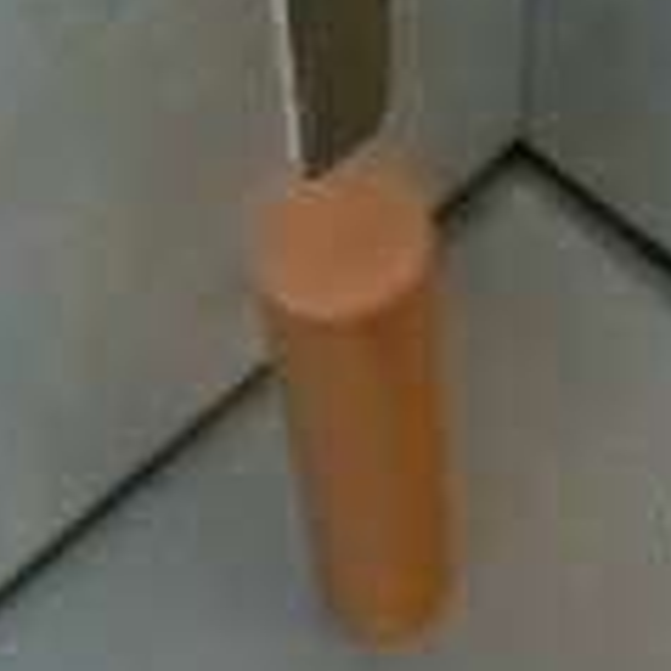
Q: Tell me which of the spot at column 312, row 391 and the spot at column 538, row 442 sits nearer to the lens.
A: The spot at column 312, row 391
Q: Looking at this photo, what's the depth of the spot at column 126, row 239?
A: 11.6in
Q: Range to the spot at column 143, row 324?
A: 11.7in
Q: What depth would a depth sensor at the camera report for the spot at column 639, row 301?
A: 12.4in
